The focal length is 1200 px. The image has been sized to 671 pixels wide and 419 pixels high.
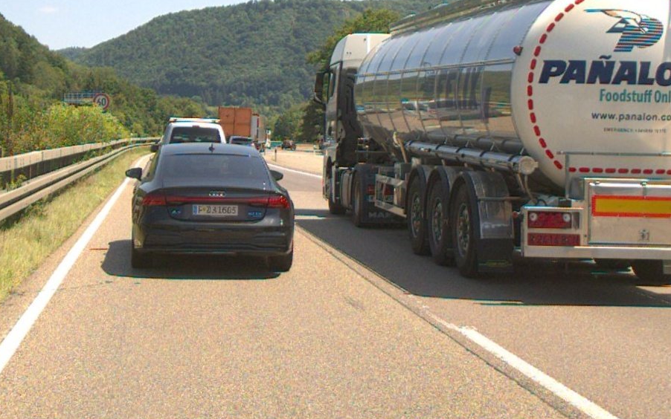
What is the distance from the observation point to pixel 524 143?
1304cm

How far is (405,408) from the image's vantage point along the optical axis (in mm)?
7019

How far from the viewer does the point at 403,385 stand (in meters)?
7.65

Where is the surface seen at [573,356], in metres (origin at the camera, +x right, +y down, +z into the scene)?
(1.67, 0.99, 8.89)

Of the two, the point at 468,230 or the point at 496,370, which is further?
the point at 468,230

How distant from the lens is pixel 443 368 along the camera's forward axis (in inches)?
323

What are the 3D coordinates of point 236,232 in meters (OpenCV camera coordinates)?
(-1.04, 0.23, 12.71)

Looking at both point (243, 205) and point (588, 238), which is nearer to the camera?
point (588, 238)

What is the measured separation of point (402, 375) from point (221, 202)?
203 inches

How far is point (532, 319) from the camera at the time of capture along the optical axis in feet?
34.8

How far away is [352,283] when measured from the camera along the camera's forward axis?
12746 mm

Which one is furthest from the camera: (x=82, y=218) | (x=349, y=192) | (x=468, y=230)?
(x=349, y=192)

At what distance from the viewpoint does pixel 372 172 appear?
2080 cm

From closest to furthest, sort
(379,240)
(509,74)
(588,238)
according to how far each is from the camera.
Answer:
1. (588,238)
2. (509,74)
3. (379,240)

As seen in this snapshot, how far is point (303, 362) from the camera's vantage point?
8.23 meters

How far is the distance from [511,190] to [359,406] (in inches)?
236

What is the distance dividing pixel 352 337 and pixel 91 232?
30.8 feet

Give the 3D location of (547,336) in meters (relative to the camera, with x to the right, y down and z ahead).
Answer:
(1.62, 0.93, 9.60)

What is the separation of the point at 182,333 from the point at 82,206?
547 inches

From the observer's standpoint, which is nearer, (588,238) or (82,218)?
(588,238)

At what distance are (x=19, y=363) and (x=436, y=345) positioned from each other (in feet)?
10.1

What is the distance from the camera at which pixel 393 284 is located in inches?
500

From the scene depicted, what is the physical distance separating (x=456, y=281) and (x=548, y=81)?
92.7 inches
